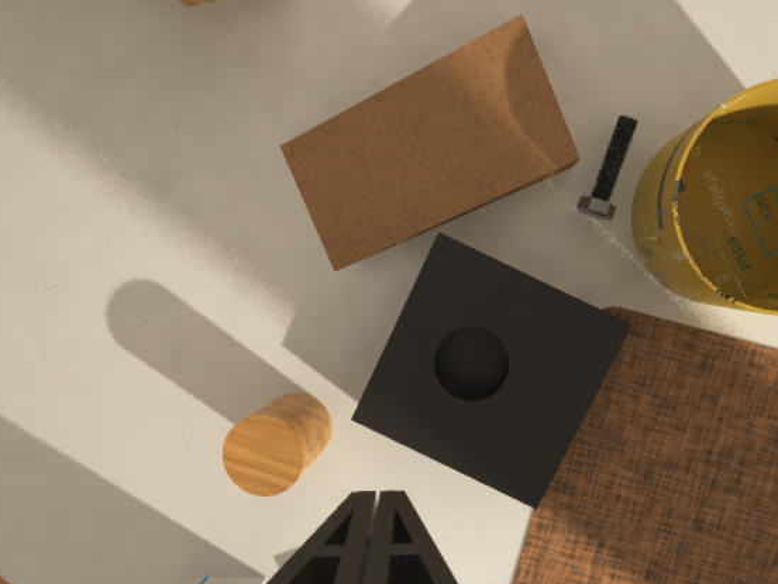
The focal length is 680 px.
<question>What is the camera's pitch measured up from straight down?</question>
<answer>8°</answer>
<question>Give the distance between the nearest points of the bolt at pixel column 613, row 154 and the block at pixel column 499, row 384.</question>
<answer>3.8 cm</answer>
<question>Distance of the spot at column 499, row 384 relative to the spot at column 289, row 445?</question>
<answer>10.2 cm</answer>
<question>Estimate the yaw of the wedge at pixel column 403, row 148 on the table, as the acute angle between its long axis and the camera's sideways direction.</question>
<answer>23°</answer>
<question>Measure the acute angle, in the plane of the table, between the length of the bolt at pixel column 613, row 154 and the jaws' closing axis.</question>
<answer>70°</answer>
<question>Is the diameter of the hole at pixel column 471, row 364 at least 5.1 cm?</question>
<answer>No</answer>
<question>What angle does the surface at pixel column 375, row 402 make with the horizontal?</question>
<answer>0°</answer>
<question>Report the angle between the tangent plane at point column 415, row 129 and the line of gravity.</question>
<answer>78°</answer>
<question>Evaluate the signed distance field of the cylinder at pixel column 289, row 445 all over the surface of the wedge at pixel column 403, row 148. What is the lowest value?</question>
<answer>6.5 cm</answer>
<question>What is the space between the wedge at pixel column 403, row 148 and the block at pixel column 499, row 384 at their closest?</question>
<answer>0.5 cm</answer>
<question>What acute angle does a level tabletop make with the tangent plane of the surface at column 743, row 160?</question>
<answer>0°</answer>
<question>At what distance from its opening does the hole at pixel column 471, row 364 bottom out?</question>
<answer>2.3 cm</answer>
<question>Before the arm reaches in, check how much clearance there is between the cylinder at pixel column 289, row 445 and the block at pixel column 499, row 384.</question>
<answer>1.8 cm</answer>
